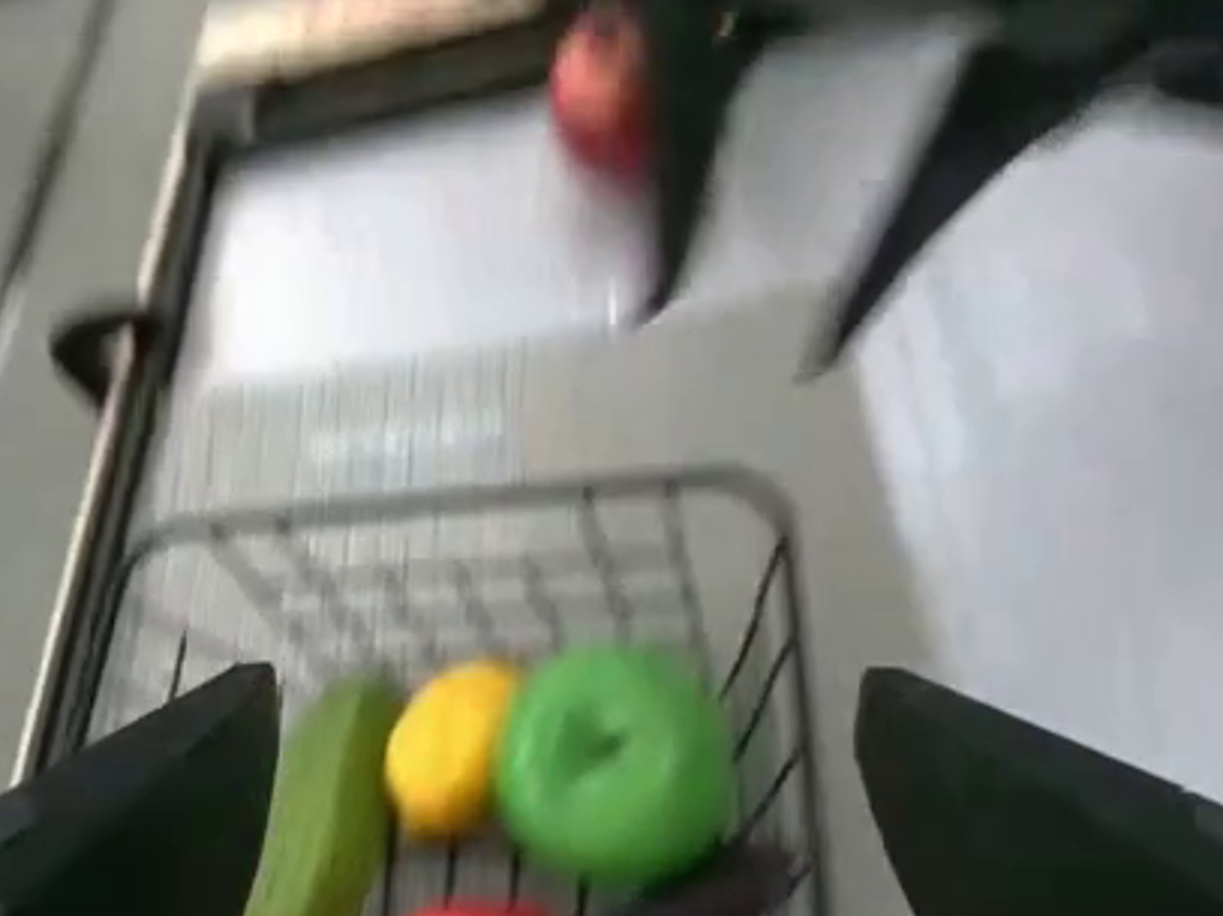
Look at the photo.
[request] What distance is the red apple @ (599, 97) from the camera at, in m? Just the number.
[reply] 0.451
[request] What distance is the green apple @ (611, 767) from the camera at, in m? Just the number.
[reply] 0.297
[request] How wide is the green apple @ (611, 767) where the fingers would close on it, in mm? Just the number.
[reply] 73
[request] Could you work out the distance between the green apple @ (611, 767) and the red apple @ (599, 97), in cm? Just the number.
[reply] 31.6
